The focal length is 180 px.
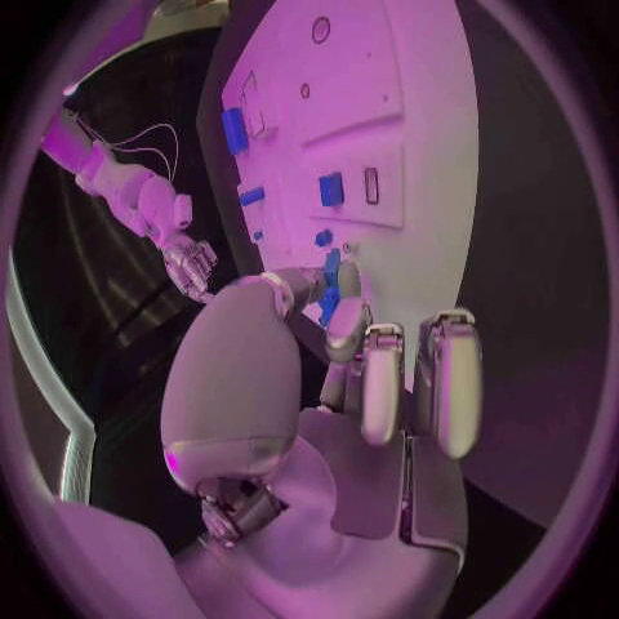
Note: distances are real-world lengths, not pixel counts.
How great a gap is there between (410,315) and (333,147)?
14.8cm

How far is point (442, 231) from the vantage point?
0.100 metres

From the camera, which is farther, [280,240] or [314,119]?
[280,240]

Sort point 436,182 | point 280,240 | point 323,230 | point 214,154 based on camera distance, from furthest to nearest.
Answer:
point 214,154, point 280,240, point 323,230, point 436,182

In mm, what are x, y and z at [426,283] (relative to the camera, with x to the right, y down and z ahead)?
(96, -19, 129)

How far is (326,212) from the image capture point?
6.86 inches

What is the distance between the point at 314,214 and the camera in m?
0.193

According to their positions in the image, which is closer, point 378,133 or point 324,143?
point 378,133

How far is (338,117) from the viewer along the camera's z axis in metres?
0.110

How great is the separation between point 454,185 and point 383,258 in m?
0.083

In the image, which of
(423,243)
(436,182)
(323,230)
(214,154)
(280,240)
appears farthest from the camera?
(214,154)

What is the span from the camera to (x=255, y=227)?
1.081 feet

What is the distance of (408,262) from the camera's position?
135 millimetres

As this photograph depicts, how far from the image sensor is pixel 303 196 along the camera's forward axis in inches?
7.57

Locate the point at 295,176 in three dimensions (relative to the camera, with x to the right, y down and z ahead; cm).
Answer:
(-2.0, -13.0, 18.5)

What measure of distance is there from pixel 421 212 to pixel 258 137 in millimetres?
207

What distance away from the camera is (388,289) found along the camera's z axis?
16.4cm

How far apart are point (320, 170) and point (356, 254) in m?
0.080

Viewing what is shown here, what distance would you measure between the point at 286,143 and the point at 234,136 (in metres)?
0.118

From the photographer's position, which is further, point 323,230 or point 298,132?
point 323,230

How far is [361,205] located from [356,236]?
0.104 ft

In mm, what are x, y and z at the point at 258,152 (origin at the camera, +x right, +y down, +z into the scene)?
(-84, -196, 220)

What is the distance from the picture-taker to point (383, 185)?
11.5 cm
